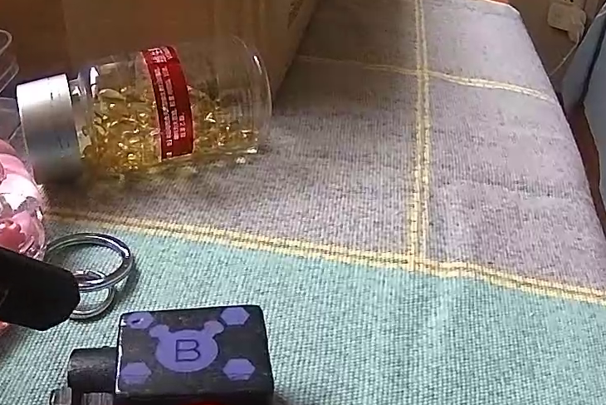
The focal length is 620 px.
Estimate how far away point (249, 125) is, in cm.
23.9
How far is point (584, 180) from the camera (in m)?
0.247
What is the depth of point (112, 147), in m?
0.216
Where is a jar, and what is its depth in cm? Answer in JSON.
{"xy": [192, 101], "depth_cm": 21.8}
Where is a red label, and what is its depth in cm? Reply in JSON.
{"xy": [164, 64], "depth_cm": 21.2}
